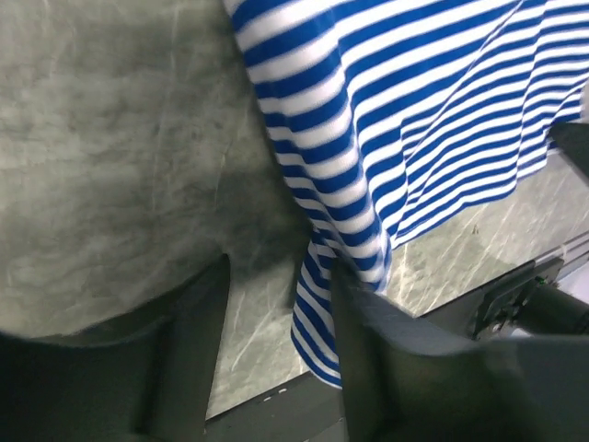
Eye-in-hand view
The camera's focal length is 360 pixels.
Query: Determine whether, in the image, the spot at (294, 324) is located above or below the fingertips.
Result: The spot at (294, 324) appears below the fingertips in the image.
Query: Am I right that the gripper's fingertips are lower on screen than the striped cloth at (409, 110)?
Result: Yes.
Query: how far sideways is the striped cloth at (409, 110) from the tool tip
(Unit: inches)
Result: Taken left-right from the claw, the striped cloth at (409, 110) is located 2.3 in to the right.
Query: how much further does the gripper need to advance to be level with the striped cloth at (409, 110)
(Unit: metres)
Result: In the pointing direction, the distance still to close between the jaws and the striped cloth at (409, 110) is 0.060 m.
